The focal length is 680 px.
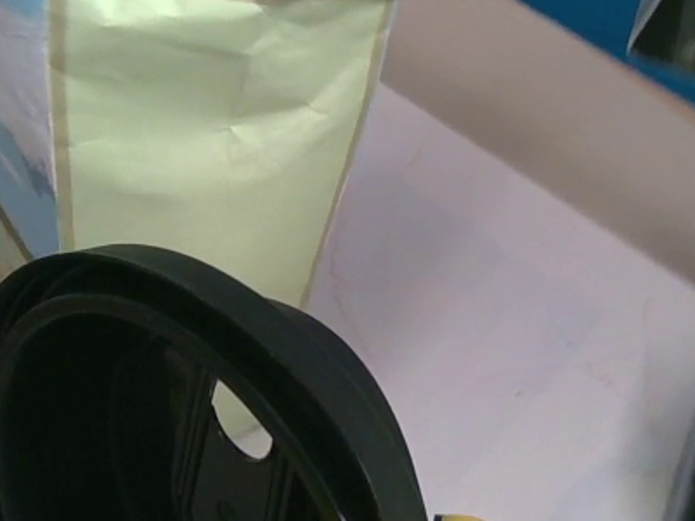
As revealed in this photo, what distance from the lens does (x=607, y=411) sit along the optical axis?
488 millimetres

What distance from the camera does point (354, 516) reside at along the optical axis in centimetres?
7.1

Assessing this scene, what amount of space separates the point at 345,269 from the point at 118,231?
0.964 ft

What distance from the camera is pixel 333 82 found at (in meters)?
0.234

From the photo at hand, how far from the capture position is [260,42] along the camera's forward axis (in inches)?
7.97

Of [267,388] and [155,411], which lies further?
[155,411]

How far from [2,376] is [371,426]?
0.239 feet

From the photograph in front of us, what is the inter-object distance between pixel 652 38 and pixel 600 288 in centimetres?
40.5

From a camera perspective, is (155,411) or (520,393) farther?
(520,393)

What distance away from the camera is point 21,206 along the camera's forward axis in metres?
0.249

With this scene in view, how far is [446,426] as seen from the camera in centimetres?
43.6

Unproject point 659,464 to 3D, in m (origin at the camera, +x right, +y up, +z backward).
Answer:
(0.223, -0.146, -0.464)

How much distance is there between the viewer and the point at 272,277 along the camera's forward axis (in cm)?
28.9

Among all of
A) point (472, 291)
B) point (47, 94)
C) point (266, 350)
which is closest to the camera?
point (266, 350)

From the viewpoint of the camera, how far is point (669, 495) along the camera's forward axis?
44.7 centimetres

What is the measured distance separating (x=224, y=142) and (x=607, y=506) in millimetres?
353

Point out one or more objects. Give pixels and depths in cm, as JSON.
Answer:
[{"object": "round black plastic lid", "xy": [184, 428], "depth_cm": 12.6}]

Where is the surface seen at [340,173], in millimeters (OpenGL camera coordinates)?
(-2, 33, -267)
